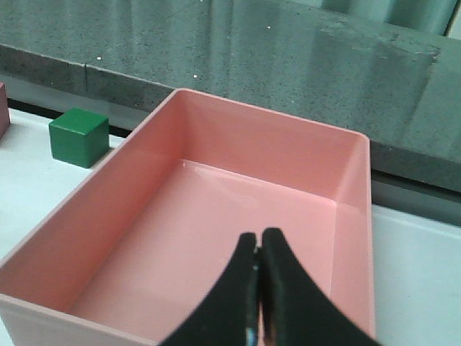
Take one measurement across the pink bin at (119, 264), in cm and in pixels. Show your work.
True size ≈ 26.7 cm
Edge pixels: (35, 228), (370, 218)
Size in the image = sqrt((370 - 35)^2 + (228 - 218)^2) = 335 px
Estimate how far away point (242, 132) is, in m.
0.51
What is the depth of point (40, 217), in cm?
43.4
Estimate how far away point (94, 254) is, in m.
0.37
